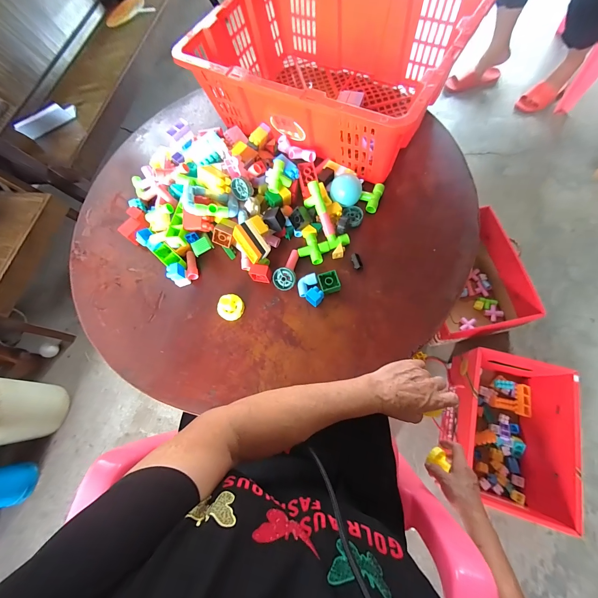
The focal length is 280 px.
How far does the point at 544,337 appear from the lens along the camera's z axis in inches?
38.52

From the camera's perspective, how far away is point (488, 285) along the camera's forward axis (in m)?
0.999

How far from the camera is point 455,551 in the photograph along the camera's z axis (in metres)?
0.346

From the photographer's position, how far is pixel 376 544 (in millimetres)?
258

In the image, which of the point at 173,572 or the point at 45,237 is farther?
the point at 45,237

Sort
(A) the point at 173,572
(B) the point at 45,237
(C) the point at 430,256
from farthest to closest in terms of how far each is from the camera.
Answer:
(B) the point at 45,237, (C) the point at 430,256, (A) the point at 173,572

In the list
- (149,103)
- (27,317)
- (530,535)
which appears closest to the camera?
(530,535)

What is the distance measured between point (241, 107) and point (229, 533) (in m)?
0.681

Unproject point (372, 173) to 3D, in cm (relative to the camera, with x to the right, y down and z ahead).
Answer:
(14.3, -24.2, 53.6)

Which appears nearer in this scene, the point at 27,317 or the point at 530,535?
the point at 530,535

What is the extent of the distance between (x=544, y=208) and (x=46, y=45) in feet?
8.062

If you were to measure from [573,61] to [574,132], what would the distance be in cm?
30.5

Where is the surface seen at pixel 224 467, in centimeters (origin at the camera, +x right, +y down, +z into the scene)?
(-7.4, 16.7, 27.4)

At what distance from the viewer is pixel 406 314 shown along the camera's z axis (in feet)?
1.487

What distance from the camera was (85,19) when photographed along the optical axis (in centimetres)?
160.6

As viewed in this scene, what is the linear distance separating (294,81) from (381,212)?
0.469 m

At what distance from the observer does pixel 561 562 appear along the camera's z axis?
0.749 meters

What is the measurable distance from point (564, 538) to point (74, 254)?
144.0 centimetres

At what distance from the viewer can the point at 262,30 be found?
0.648 m

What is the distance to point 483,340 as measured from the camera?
3.335 feet

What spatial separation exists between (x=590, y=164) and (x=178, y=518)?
71.10 inches

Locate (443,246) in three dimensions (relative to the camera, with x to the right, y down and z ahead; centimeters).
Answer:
(25.5, -9.3, 48.8)

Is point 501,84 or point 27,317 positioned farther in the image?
point 501,84
